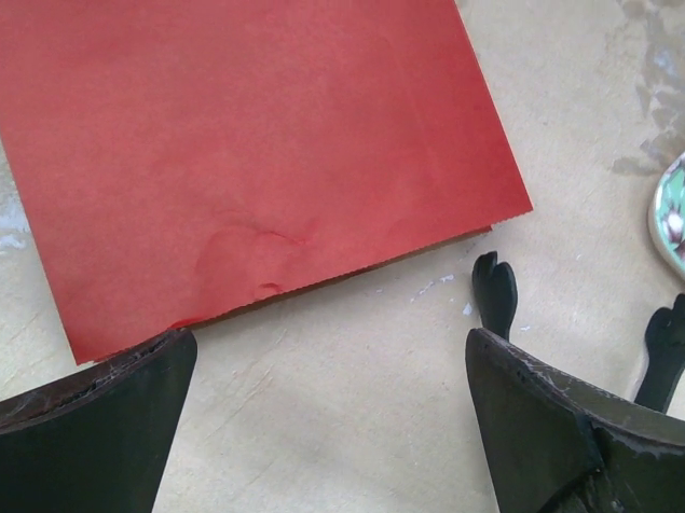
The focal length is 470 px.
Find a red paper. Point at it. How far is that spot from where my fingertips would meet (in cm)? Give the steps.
Where the fingertips would meet: at (327, 338), depth ≈ 14.8 cm
Red paper: at (257, 144), depth ≈ 23.1 cm
Ahead = object depth - fingertip depth = 23.1 - 14.8 = 8.3 cm
Right of the fingertips ≈ -3.9 cm
Down from the fingertips ≈ -8.3 cm
Total distance = sqrt(ahead^2 + right^2 + down^2) = sqrt(8.3^2 + (-3.9)^2 + (-8.3)^2) = 12.4 cm
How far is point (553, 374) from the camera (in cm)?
10.4
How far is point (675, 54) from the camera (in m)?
0.330
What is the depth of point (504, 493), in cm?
11.4
